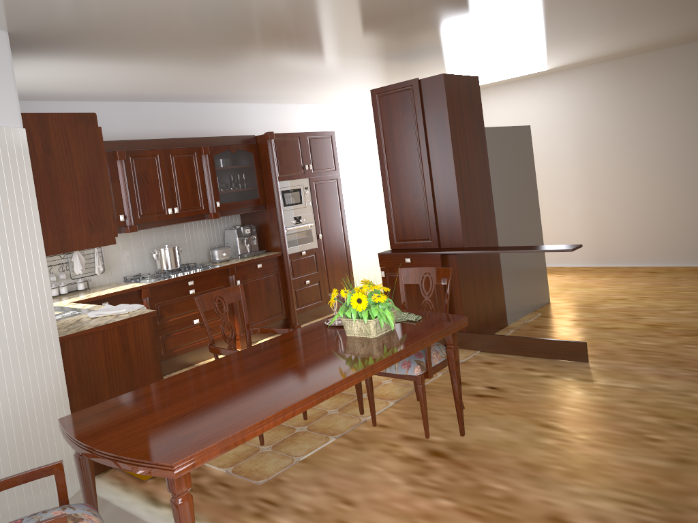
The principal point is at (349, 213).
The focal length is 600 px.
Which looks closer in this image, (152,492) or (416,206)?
(152,492)

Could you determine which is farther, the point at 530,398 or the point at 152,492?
the point at 530,398

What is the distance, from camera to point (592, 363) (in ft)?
13.5

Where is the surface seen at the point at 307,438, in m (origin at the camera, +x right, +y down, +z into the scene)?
(-0.24, 1.31, 3.49)

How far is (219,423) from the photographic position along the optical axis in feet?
6.15

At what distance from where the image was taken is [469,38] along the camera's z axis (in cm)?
479

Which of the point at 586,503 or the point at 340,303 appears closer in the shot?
the point at 586,503

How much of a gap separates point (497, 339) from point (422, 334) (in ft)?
7.20

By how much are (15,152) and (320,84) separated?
3449 millimetres

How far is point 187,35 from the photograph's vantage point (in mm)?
3626

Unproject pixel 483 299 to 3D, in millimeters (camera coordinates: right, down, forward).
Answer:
(1117, 714, 4999)

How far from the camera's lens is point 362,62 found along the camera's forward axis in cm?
523

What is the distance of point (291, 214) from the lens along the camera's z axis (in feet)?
20.7

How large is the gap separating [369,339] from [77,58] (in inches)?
105

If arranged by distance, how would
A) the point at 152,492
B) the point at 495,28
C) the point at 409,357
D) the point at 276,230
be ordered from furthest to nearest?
the point at 276,230 > the point at 495,28 > the point at 152,492 > the point at 409,357

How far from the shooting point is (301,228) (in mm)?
6412

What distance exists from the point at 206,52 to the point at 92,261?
2.31m

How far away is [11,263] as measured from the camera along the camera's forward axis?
2936 millimetres

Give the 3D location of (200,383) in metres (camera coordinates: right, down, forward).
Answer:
(-0.57, 0.65, 2.30)

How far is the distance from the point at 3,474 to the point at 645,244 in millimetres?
6718

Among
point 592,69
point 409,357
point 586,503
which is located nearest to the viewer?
point 586,503

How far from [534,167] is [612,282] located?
1.67 metres

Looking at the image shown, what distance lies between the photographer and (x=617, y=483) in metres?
2.62
